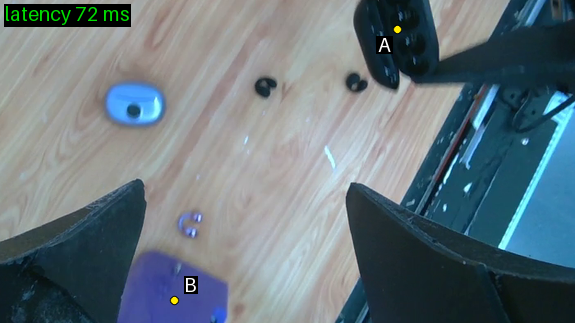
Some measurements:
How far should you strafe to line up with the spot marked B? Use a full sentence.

In the left-right direction, the spot marked B is displaced from the claw by 6.6 centimeters to the left.

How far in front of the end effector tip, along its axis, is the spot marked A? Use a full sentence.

Along the gripper's pointing direction, the spot marked A lies ahead of the fingertips by 11.1 centimeters.

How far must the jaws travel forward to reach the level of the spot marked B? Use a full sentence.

The axial distance from the jaws to the spot marked B is 1.2 centimeters.

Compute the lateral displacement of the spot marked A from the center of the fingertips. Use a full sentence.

Lining my fingers up with the spot marked A takes a sideways move of 9.2 centimeters to the right.

